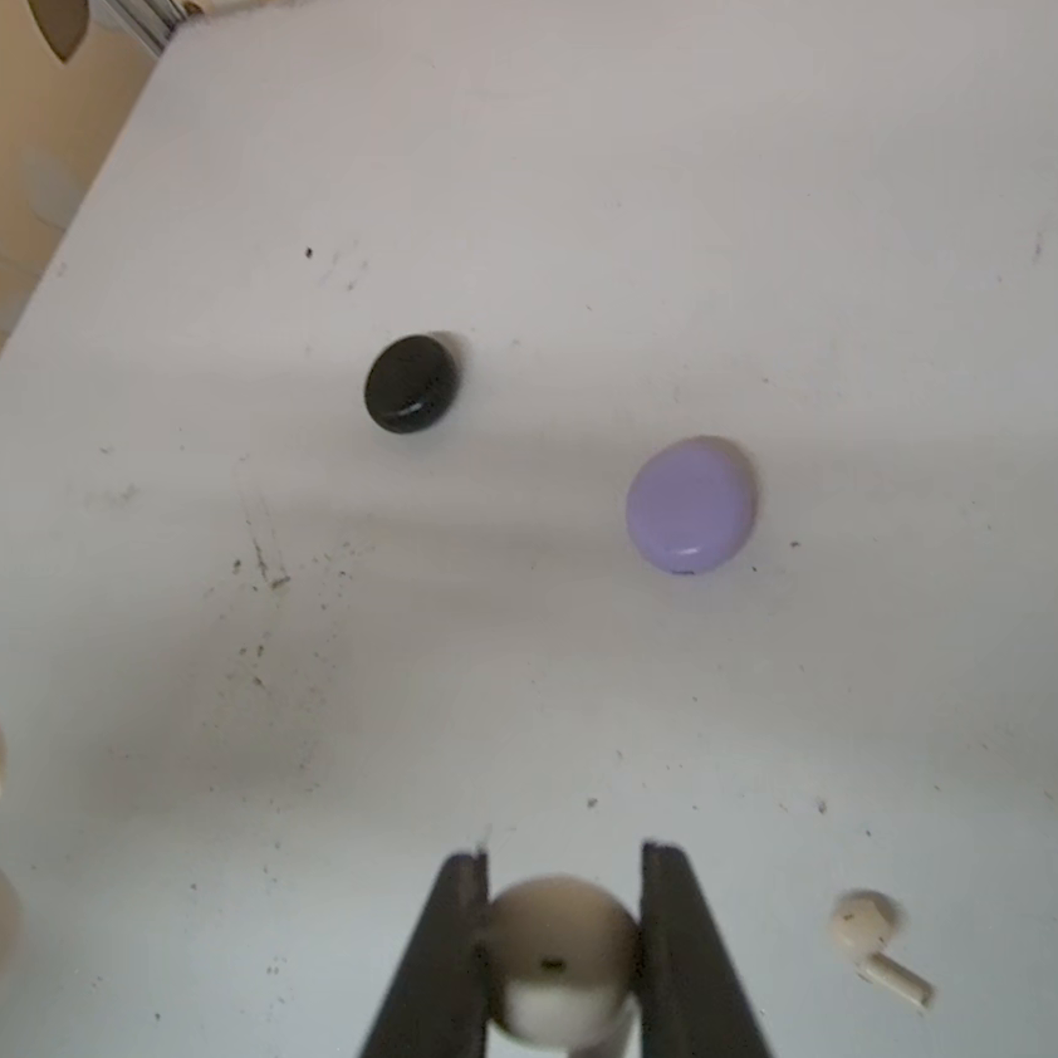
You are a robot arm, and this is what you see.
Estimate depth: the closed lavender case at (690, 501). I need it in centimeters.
About 33.1 centimeters
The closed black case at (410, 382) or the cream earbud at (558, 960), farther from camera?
The closed black case
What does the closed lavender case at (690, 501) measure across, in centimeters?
About 5.1 centimeters
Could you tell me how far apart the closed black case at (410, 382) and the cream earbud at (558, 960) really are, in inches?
About 14.0 inches
